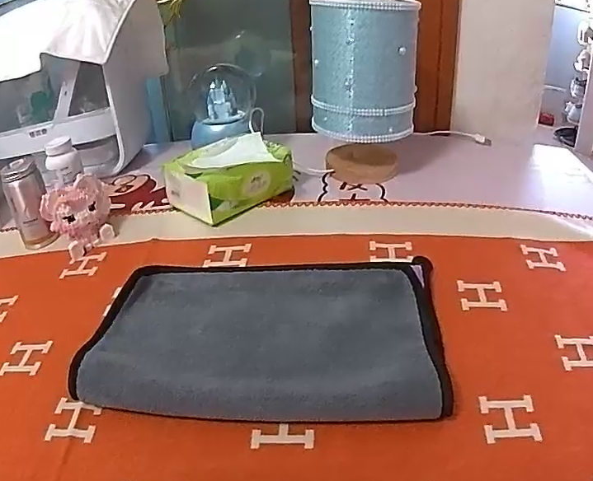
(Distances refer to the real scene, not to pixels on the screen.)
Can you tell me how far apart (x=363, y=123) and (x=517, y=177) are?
254mm

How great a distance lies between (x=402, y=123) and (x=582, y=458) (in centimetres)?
44.9

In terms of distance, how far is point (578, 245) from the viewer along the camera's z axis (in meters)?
0.541

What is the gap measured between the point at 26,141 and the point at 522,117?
799 mm

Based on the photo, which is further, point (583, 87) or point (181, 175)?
point (583, 87)

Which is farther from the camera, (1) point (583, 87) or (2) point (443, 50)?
(1) point (583, 87)

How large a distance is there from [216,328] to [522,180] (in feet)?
1.644

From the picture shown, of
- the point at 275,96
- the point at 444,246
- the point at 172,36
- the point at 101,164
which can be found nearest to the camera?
the point at 444,246

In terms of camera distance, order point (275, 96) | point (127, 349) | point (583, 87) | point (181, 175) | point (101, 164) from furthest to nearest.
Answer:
point (583, 87)
point (275, 96)
point (101, 164)
point (181, 175)
point (127, 349)

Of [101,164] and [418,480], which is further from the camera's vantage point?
[101,164]

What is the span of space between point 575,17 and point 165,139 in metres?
3.090

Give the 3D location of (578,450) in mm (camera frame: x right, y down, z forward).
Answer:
(215, 146, 313)

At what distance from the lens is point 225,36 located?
811 mm

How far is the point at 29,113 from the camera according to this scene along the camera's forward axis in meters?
0.718

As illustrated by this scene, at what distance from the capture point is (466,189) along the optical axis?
0.658 m

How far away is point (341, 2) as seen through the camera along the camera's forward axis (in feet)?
1.807

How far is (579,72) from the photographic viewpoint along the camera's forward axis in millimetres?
2703

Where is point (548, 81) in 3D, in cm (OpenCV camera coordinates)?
(162.6, -115.7, 298.4)

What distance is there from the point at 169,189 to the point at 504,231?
16.14 inches

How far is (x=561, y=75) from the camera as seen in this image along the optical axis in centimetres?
293.6

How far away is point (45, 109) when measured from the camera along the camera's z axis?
71.1 centimetres

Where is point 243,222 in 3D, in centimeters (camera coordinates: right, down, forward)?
(-6.2, -2.2, 59.9)

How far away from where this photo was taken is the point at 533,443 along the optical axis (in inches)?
12.70
